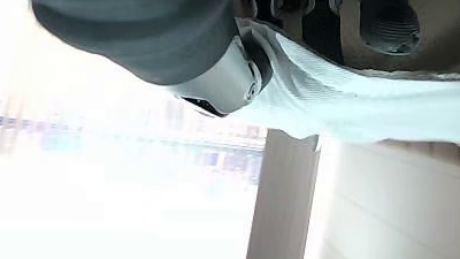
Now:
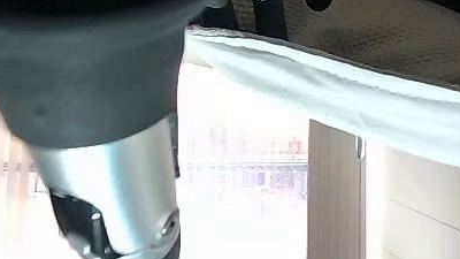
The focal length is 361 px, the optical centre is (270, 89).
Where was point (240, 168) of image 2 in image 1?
[194, 146]
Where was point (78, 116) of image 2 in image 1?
moved
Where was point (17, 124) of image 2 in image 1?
on the gripper
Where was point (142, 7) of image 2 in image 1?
on the gripper
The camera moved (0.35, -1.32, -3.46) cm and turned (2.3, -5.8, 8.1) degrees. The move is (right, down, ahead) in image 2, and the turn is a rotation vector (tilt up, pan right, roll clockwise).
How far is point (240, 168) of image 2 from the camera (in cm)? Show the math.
In image 1: (194, 146)
Lens distortion: small
Corrected for the turn = (194, 146) rotated by (-2.3, 5.8, -8.1) degrees = (241, 167)
Disparity in x = 241 - 240 = 1 px, too small to triangulate
Depth ≈ 193.4 cm
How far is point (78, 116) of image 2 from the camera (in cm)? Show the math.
In image 1: it moved, so can't triangulate
Depth ≈ 8.1 cm
